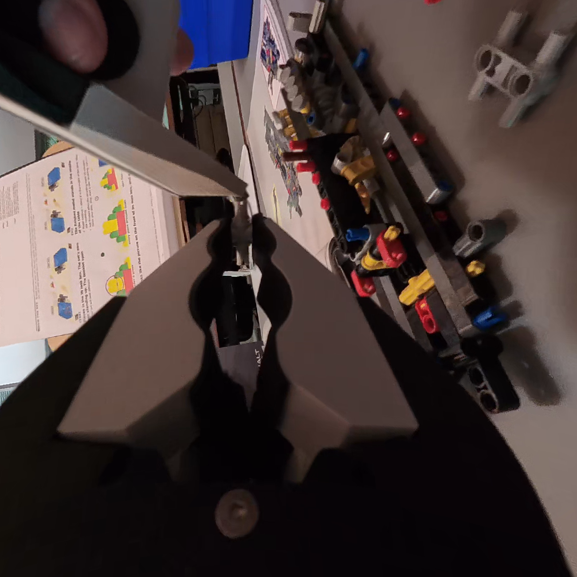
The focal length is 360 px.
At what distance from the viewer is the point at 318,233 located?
0.273 metres

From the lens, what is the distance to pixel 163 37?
102 millimetres

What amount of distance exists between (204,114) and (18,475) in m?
4.192

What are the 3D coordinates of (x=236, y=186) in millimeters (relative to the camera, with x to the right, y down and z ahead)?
(-21, -39, 131)

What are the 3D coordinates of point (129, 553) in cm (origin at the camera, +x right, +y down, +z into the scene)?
(-2.1, 3.4, 4.6)

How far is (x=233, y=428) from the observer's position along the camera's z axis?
85 mm

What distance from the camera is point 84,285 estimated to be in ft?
1.594

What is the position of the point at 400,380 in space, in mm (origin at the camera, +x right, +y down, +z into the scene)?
(22, 18, 79)

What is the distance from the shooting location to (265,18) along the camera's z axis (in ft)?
1.050

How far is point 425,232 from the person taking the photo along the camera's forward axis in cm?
14.8

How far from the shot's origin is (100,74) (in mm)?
94

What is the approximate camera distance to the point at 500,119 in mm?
111

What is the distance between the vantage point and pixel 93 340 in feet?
0.256
